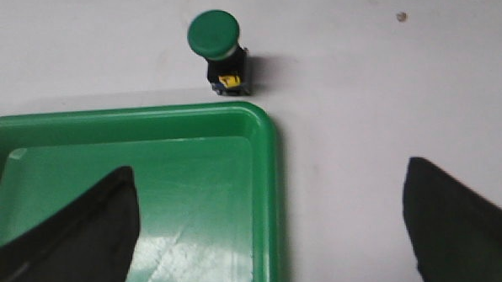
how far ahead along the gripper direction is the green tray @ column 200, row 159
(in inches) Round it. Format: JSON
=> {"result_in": 7}
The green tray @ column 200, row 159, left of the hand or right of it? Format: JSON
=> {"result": "left"}
